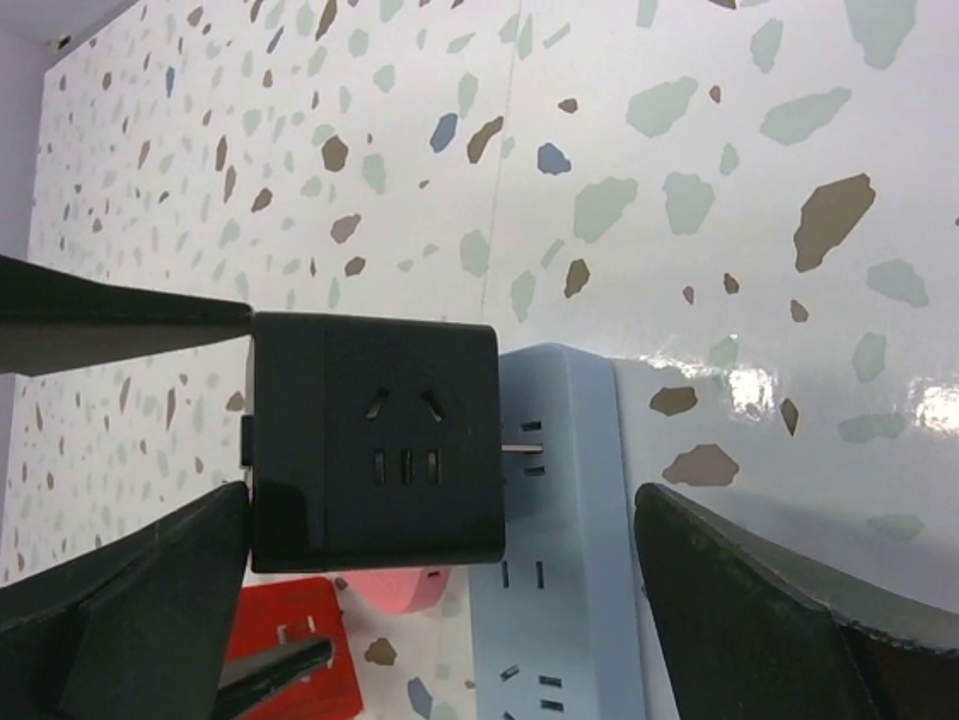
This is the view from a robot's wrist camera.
Versus the pink plug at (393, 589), is the black cube socket closer or farther in camera depth?
Answer:
closer
Would the black cube socket be to the left of the fingers in this picture? True or false?
Answer:
true
Which lateral side of the fingertips, as seen in the photo, is the pink plug on?
Answer:
left
On screen, is the black cube socket positioned down or up compared with the pink plug?
Answer:
up
